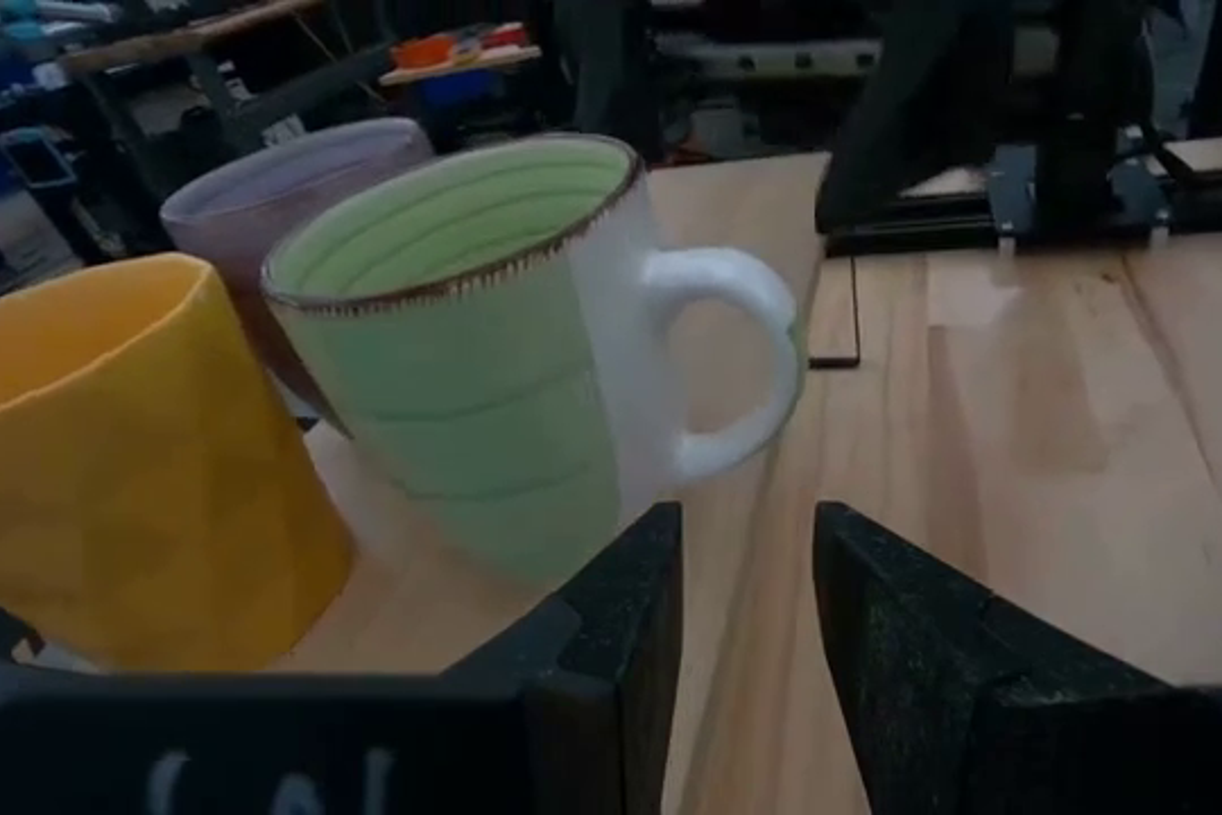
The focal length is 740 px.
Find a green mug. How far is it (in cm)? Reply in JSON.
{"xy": [478, 293], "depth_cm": 13.4}
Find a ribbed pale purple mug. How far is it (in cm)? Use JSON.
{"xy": [259, 195], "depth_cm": 21.7}
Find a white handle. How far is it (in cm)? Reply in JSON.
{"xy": [691, 275], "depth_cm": 15.9}
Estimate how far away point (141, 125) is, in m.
3.249
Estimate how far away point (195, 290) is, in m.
0.171
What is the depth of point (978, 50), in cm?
20.1
